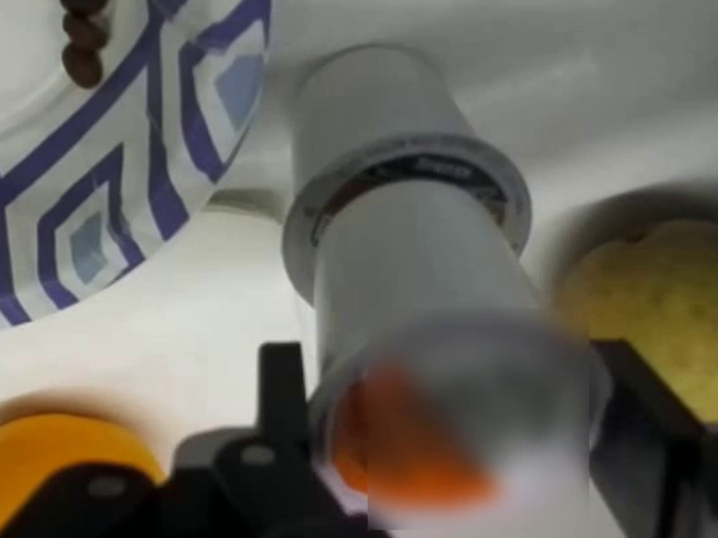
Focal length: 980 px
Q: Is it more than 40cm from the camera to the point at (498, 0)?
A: No
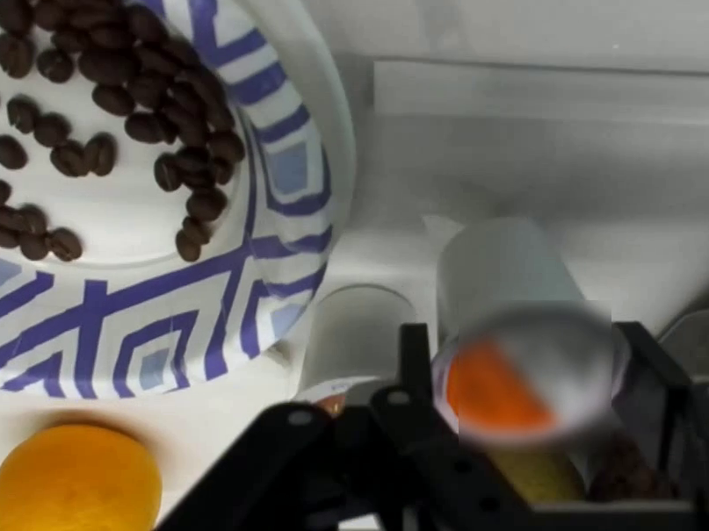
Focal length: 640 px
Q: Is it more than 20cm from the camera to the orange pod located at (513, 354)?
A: No
